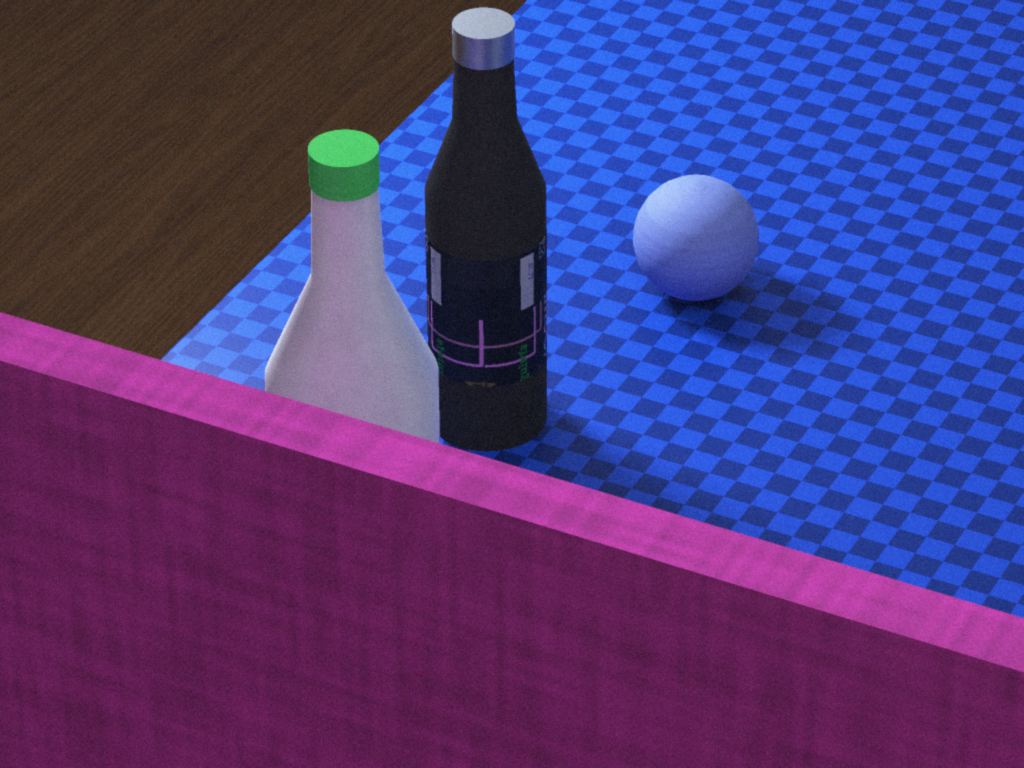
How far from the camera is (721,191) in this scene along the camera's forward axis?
6.776 feet

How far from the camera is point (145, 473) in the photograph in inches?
42.51

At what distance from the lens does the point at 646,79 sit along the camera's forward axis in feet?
7.50

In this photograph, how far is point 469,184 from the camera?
1.90 metres

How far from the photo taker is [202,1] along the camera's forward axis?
12.554ft

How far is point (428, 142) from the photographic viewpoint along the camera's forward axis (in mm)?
2229

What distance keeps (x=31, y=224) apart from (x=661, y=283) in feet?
4.98

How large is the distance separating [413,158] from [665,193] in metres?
0.20

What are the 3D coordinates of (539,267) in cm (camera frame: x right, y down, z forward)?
(1.4, -5.7, 194.1)

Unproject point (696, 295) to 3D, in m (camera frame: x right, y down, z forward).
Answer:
(0.097, -0.047, 2.072)

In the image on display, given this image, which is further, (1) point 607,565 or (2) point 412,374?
(2) point 412,374

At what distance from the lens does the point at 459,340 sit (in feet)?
6.40

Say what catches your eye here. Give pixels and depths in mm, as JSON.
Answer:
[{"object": "bottle", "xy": [487, 250], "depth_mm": 1917}]

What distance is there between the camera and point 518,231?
6.286 feet

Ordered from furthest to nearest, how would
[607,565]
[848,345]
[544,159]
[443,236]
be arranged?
[544,159] → [848,345] → [443,236] → [607,565]

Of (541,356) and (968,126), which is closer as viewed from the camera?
(541,356)

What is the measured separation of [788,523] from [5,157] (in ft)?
5.85

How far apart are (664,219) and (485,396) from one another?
0.16m
